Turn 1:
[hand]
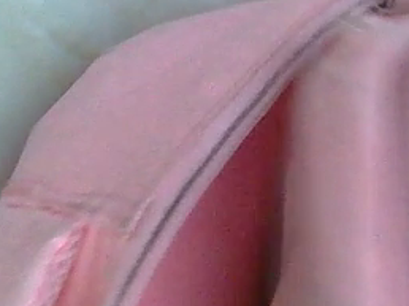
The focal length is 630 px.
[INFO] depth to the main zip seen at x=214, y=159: 0.157 m
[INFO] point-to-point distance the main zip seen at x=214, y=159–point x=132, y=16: 0.100 m
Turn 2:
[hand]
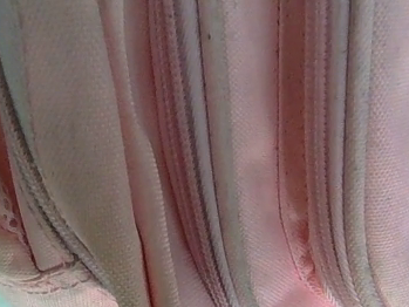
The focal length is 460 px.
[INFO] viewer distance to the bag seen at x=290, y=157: 0.105 m
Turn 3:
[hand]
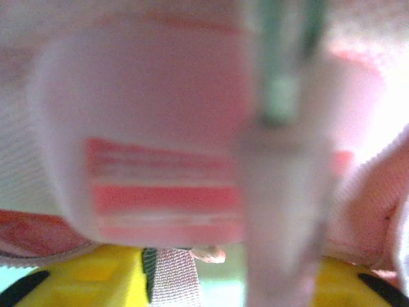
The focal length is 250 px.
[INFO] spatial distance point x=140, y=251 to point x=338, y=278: 0.057 m
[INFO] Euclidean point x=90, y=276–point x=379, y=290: 0.075 m
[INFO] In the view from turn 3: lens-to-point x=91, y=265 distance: 0.072 m
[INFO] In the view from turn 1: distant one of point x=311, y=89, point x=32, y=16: Point x=32, y=16
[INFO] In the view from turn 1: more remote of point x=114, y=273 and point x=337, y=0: Point x=337, y=0
